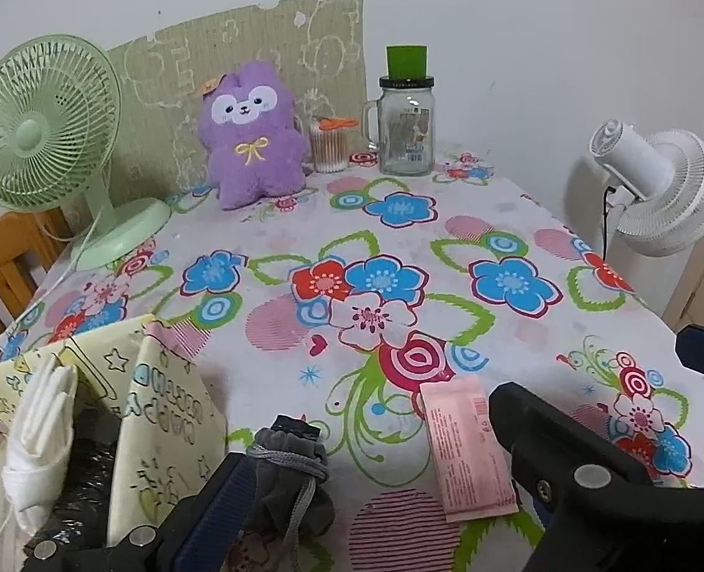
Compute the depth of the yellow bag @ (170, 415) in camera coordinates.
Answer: 0.149 m.
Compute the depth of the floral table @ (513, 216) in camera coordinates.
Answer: 0.413 m.
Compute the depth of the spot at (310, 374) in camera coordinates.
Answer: 0.255 m.
